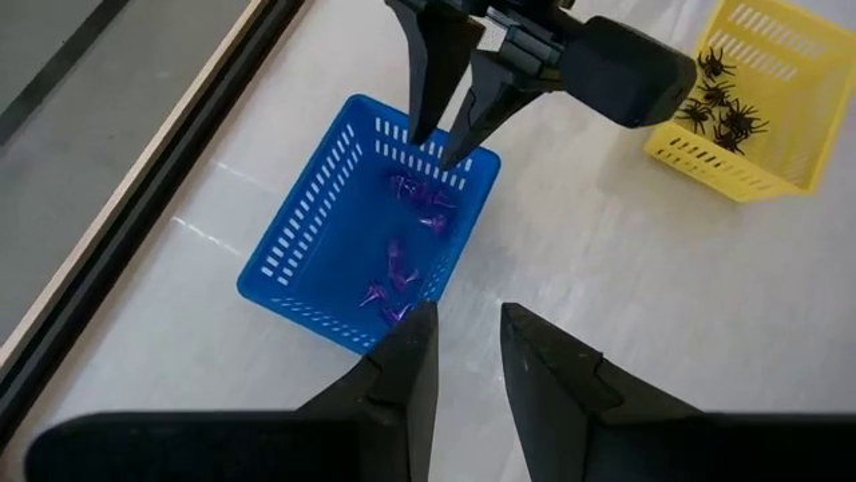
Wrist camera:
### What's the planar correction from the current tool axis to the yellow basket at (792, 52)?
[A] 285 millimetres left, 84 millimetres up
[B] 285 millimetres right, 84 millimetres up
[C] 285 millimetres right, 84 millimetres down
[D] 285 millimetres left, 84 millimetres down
[B]

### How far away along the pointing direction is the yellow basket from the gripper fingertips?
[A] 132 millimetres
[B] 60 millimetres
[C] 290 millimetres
[C]

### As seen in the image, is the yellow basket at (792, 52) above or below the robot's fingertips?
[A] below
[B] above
[B]

